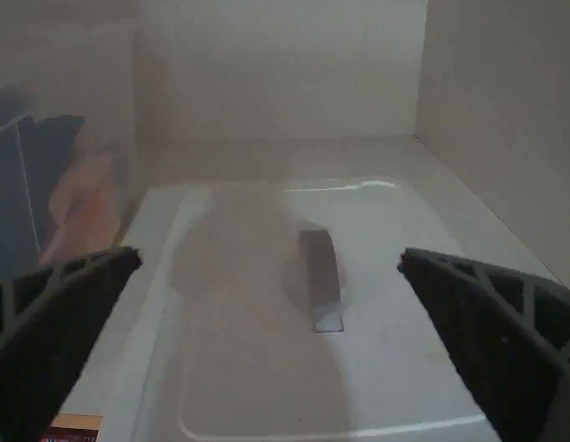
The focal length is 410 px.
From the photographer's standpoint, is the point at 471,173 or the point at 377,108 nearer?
the point at 471,173

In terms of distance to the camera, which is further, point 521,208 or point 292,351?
point 521,208

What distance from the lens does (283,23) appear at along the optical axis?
610 mm

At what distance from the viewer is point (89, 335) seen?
90 millimetres

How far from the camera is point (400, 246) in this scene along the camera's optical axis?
415 millimetres

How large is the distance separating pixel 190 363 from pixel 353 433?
12.0cm

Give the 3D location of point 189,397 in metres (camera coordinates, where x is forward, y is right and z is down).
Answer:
(0.276, -0.062, 0.117)

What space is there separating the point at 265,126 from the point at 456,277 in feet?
2.10

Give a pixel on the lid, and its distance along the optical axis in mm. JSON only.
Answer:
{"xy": [324, 397], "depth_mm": 276}

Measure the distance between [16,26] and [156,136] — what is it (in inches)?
11.73

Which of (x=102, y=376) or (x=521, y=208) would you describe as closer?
(x=102, y=376)

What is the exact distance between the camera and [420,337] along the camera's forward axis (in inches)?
12.45

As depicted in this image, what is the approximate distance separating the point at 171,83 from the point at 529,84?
20.67 inches

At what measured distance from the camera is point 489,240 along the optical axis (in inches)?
17.47

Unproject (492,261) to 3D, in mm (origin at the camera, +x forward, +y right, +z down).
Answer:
(410, 208, 45)

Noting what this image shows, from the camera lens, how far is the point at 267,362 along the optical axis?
301mm

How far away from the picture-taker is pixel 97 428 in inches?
10.51

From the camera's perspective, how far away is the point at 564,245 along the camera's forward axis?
0.37 m
